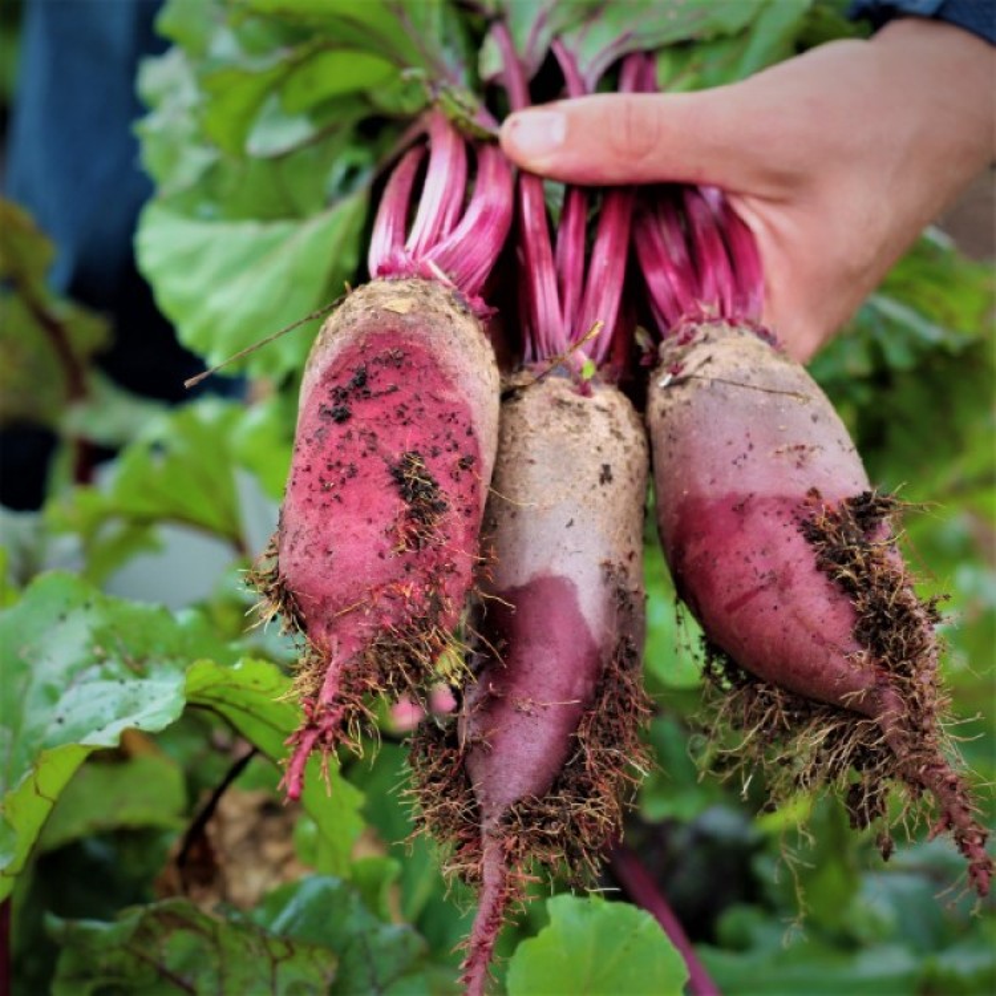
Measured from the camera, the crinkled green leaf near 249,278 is 61.6 cm away.
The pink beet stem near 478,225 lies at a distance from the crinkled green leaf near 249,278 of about 13.7 cm.
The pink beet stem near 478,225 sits 50.6 cm from the camera.
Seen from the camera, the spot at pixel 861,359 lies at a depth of 67.6 cm.
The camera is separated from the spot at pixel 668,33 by 56.8 cm.
